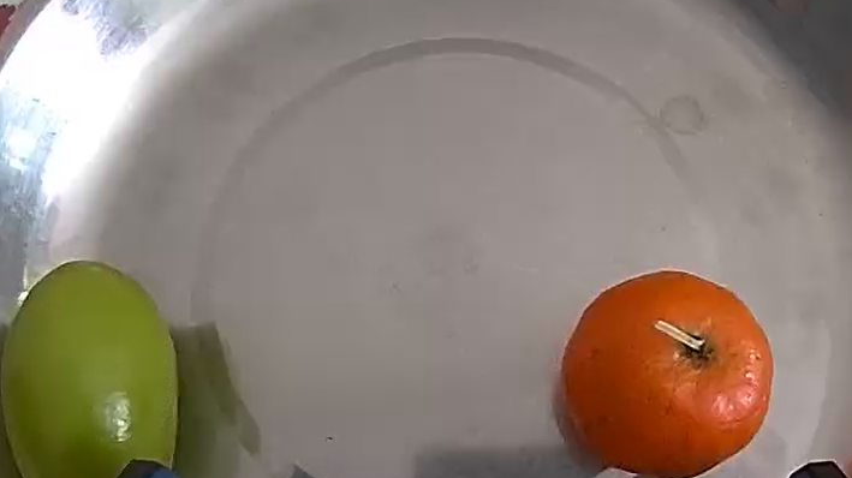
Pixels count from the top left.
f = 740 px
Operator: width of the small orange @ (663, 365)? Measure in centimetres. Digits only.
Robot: 3.6
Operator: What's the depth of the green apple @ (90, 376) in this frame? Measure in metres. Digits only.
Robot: 0.118
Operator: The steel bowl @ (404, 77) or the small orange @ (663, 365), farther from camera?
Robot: steel bowl
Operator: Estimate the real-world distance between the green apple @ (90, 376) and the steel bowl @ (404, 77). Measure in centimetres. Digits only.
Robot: 9.8
